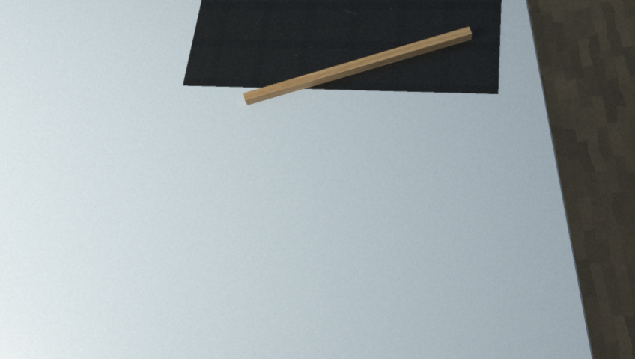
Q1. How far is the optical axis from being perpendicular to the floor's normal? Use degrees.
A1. 66 deg.

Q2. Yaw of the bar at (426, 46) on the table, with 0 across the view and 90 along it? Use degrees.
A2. 13 deg.

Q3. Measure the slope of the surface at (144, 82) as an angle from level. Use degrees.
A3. 0 deg.

